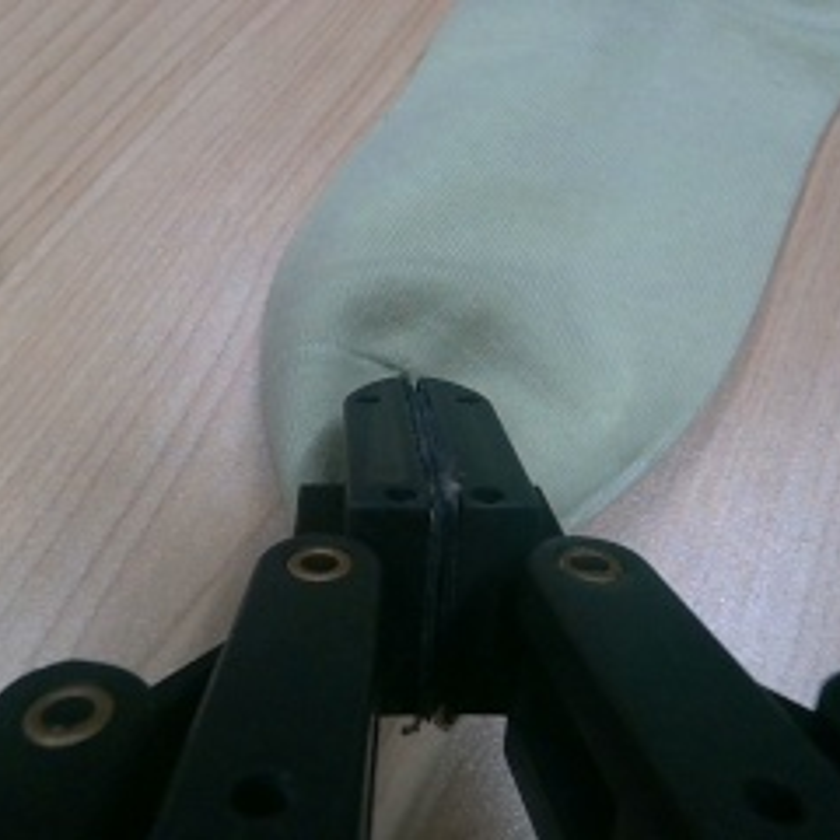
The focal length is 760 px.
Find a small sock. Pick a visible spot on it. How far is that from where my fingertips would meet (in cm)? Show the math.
Where the fingertips would meet: pixel (404, 471), depth ≈ 11.4 cm
Small sock: pixel (533, 253), depth ≈ 12.5 cm
Forward = object depth - fingertip depth = 12.5 - 11.4 = 1.1 cm
Right of the fingertips ≈ 2.2 cm
Down from the fingertips ≈ -3.5 cm
Distance = √(forward² + right² + down²) = √(1.1² + 2.2² + (-3.5)²) = 4.3 cm
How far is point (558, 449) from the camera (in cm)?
11.1
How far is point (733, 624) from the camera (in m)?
0.103
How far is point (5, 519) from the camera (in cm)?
11.2
